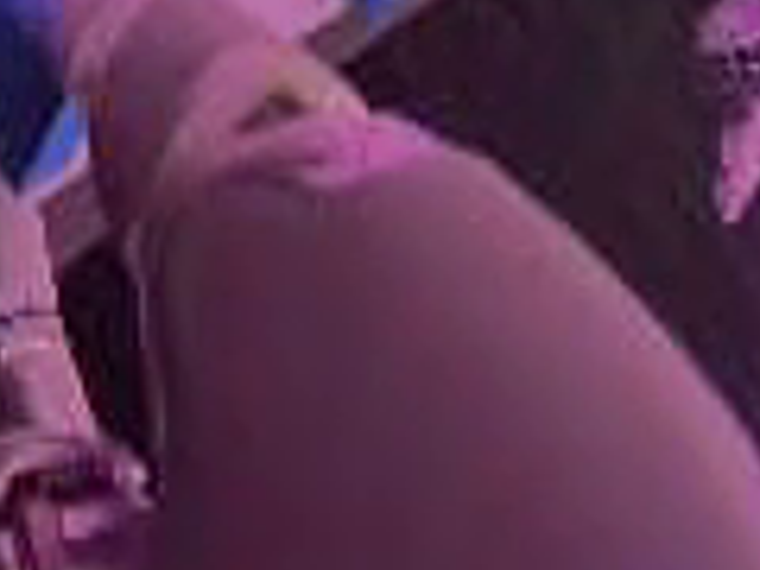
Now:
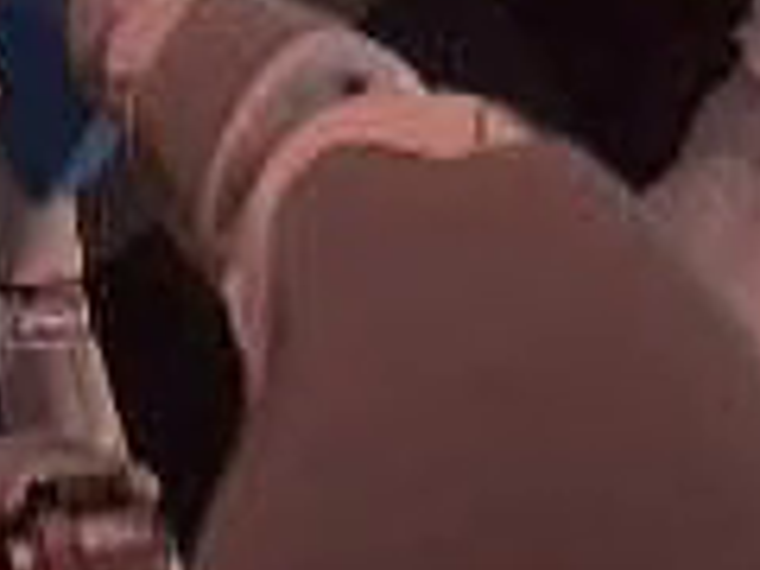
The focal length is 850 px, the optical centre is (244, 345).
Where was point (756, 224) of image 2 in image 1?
out of view
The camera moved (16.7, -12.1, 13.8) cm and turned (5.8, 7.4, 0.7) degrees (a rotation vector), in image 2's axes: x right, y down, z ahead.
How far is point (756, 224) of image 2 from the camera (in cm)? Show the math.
Same point in image 1: out of view, so can't triangulate
Depth by eye: about 19.4 cm
